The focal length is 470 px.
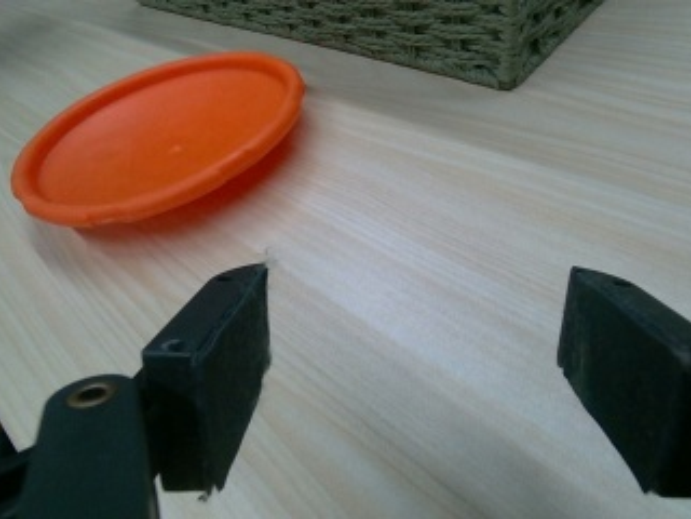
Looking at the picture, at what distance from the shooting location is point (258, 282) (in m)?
0.091

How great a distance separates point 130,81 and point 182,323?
0.900ft

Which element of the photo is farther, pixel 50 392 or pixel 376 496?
pixel 50 392

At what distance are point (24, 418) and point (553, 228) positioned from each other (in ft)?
0.672

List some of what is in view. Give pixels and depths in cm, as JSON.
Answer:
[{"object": "basket", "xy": [419, 33], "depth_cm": 24.4}, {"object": "plate", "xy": [158, 135], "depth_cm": 26.8}]

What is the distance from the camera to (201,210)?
0.226m

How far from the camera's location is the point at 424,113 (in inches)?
9.27

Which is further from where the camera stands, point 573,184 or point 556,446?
point 573,184

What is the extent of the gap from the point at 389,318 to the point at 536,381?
0.052 metres

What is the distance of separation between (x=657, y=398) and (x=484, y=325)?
8.7 cm

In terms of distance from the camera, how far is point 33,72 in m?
0.388

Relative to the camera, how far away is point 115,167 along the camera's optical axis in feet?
0.831

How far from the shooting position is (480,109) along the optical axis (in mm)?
228

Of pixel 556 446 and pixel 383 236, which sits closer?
pixel 556 446

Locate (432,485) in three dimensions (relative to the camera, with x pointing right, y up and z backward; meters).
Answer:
(0.024, -0.062, -0.127)

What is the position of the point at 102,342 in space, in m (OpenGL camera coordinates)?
(-0.094, -0.032, -0.187)

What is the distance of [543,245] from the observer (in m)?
0.169

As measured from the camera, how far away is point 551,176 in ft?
0.620
